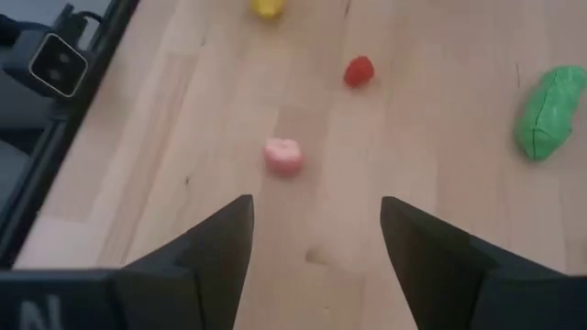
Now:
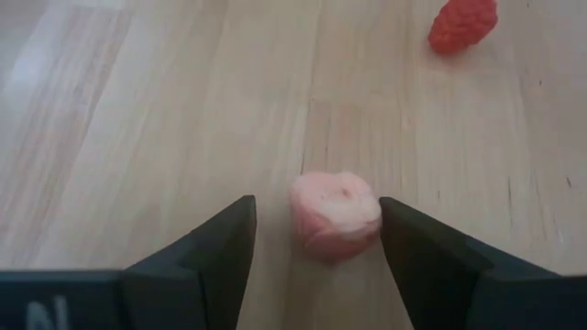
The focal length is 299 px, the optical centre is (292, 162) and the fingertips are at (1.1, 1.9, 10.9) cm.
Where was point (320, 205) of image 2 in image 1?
[273, 149]
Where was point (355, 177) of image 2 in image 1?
[292, 141]
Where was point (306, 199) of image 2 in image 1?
[268, 147]
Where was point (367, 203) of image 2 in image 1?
[293, 150]
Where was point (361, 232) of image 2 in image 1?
[288, 159]
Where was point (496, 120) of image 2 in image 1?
[371, 121]
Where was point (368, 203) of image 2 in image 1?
[294, 150]
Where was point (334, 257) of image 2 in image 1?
[282, 174]
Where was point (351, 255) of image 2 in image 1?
[291, 175]
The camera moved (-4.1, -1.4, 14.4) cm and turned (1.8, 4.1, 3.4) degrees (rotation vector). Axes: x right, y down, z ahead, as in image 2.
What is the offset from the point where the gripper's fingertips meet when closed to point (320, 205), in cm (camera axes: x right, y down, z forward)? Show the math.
In image 1: (273, 149)
Lens distortion: small
Without the rotation = (273, 149) rotated by (-1.8, -4.1, -3.4) degrees = (251, 160)
Shift in x = 251 - 320 = -69 px
Pixels from centre = 251 - 292 = -41 px
Depth = (focal length * move right - pixels from centre * move ahead) / shift = (299 * (-4.1) - (-41) * 14.4) / (-69) = (-1225.9 - (-590.4)) / (-69) = -635.5 / (-69) = 9.2 cm
Right of the camera = (x - centre x) * depth / focal length = (320 - 292) * 9.2 / 299 = 0.9 cm
Down from the camera = (y - centre y) * depth / focal length = (205 - 162) * 9.2 / 299 = 1.3 cm
Offset = (right, down, depth) - fingertips = (0.9, 1.3, 9.2) - (1.1, 1.9, 10.9) = (-0.2, -0.6, -1.7) cm
Between the fingers? maybe
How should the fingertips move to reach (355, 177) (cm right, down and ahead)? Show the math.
In image 1: (292, 141)
Lens distortion: small
Without the rotation = (292, 141) rotated by (-1.8, -4.1, -3.4) degrees = (270, 151)
Shift in x = 270 - 355 = -85 px
Pixels from centre = 270 - 292 = -22 px
Depth = (focal length * move right - pixels from centre * move ahead) / shift = (299 * (-4.1) - (-22) * 14.4) / (-85) = (-1225.9 - (-316.8)) / (-85) = -909.1 / (-85) = 10.7 cm
Right of the camera = (x - centre x) * depth / focal length = (355 - 292) * 10.7 / 299 = 2.3 cm
Down from the camera = (y - centre y) * depth / focal length = (177 - 162) * 10.7 / 299 = 0.5 cm
Offset = (right, down, depth) - fingertips = (2.3, 0.5, 10.7) - (1.1, 1.9, 10.9) = (1.2, -1.4, -0.2) cm
Between the fingers? maybe
